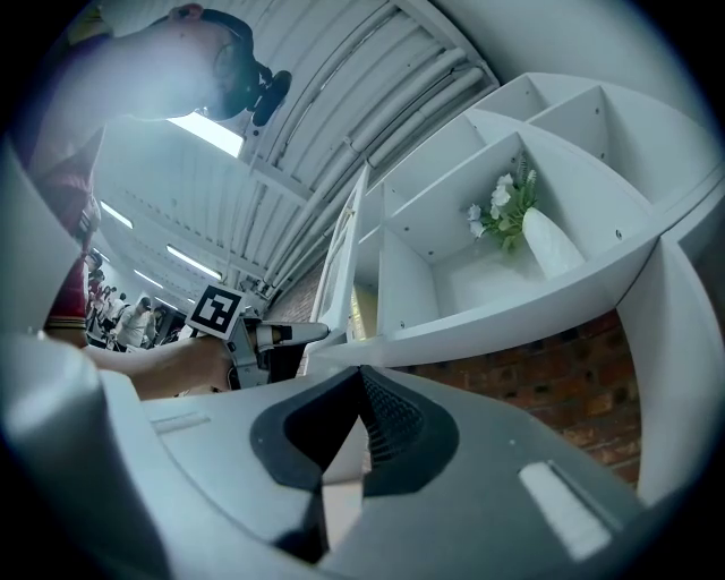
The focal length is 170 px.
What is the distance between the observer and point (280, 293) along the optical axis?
293.2 cm

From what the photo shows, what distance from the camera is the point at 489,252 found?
41.9 cm

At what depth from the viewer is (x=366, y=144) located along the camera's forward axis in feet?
3.154

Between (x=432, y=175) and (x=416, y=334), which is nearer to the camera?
(x=416, y=334)

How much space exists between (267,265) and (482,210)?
122.37 inches

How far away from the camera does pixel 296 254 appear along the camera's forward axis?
189.0cm

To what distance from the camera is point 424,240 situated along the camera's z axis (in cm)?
48.6

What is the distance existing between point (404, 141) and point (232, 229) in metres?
2.487

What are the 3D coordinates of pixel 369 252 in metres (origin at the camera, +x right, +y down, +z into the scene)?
(0.021, -0.109, 0.548)

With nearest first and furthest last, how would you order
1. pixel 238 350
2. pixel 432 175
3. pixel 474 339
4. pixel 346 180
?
pixel 238 350, pixel 474 339, pixel 432 175, pixel 346 180

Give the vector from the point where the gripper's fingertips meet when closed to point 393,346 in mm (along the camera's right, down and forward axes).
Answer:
(62, 58, 194)

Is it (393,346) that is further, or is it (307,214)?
(307,214)

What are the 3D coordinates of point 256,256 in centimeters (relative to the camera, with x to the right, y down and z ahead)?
(-178.1, -48.5, 256.9)

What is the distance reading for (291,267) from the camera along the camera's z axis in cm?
211.2

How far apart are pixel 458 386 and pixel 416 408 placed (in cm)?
45.9

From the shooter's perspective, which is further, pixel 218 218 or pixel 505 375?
pixel 218 218

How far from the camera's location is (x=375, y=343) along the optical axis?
0.961ft

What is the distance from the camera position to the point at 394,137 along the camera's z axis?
35.13 inches

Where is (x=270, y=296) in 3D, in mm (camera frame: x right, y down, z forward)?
(-1634, 186, 2783)

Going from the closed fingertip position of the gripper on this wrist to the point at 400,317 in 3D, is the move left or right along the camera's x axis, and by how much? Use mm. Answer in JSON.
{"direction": "right", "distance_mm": 81}

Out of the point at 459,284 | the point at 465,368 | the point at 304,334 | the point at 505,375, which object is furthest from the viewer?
the point at 459,284

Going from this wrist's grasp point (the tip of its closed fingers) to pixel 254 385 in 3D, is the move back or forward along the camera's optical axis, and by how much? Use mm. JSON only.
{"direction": "forward", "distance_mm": 73}

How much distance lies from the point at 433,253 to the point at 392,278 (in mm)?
239

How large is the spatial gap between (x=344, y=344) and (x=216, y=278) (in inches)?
132.68

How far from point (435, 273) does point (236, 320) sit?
0.544m

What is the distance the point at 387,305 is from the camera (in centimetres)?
32.3

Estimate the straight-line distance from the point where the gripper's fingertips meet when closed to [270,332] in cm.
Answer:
14.9
